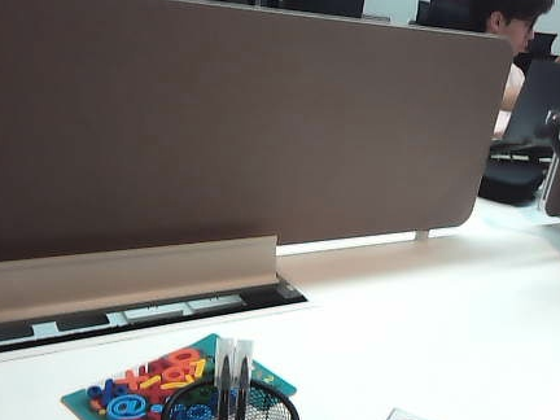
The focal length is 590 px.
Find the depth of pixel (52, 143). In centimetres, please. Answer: around 65 centimetres
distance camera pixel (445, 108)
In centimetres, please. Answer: around 92 centimetres
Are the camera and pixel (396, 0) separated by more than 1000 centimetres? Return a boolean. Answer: false
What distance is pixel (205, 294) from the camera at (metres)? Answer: around 0.74 metres
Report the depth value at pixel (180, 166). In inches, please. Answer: around 29 inches
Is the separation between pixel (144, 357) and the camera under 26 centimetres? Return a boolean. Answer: false
